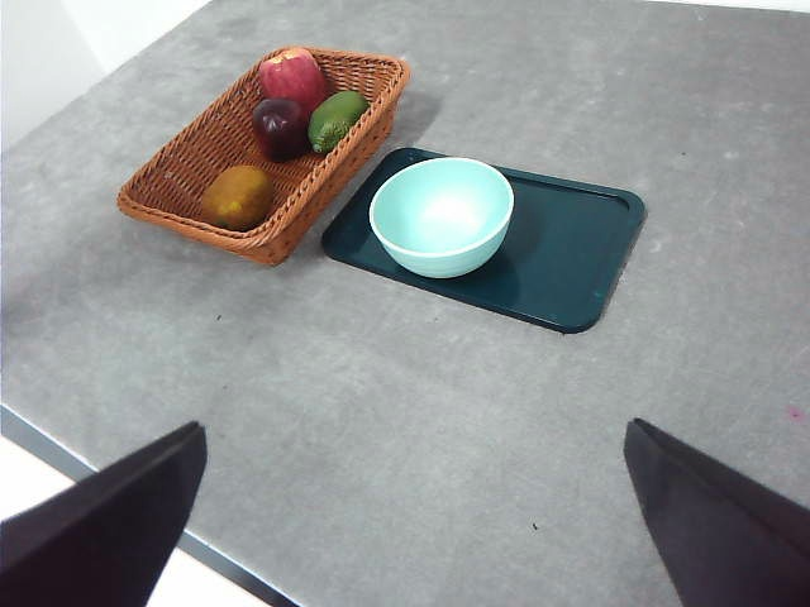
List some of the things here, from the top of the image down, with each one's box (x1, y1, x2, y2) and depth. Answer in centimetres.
1. red apple: [258, 47, 327, 118], 61.6 cm
2. brown wicker basket: [118, 48, 409, 264], 58.0 cm
3. green avocado: [308, 91, 370, 153], 57.7 cm
4. dark green tray: [323, 148, 645, 333], 48.3 cm
5. mint green bowl: [370, 157, 514, 278], 51.7 cm

